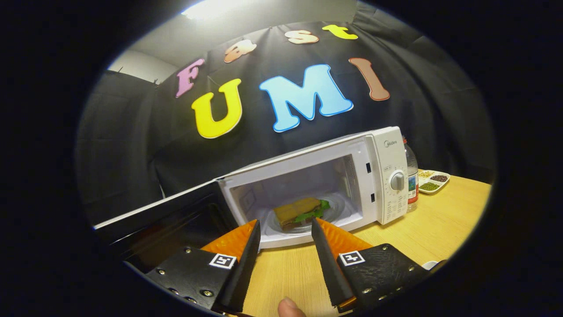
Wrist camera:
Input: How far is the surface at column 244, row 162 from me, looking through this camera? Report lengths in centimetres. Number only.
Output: 60.8
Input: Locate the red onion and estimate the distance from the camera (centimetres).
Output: Not in this picture
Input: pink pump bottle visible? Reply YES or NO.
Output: NO
